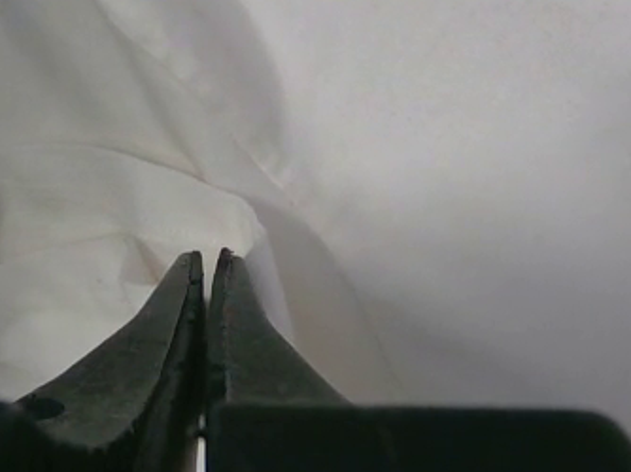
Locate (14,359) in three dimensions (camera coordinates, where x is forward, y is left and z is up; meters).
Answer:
(0.223, 0.093, -0.038)

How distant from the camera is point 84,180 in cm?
19.7

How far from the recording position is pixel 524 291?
159mm

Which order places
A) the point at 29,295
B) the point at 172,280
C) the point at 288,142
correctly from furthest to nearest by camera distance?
the point at 29,295
the point at 288,142
the point at 172,280

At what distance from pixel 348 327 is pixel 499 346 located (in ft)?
0.11

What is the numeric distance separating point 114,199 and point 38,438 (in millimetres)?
162

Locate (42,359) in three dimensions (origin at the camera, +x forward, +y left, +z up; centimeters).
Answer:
(21.9, 8.2, -3.7)

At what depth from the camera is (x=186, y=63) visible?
0.561ft

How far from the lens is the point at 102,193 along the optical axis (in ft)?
0.64

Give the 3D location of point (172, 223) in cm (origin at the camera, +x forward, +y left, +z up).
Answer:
(18.6, 3.6, 0.3)

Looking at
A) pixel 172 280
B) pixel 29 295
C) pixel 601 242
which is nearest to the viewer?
pixel 172 280

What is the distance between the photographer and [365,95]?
164mm

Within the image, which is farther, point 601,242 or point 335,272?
point 335,272

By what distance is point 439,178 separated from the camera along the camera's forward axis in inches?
6.35

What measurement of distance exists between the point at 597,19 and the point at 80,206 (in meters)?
0.14

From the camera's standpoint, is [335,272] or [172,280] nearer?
[172,280]

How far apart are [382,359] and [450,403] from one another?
0.02m

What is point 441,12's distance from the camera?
0.15 m

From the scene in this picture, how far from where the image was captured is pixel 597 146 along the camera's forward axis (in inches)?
5.82

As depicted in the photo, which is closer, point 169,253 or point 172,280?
point 172,280

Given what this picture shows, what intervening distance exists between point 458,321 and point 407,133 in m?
0.04

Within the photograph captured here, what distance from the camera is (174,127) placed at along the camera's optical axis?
181 mm
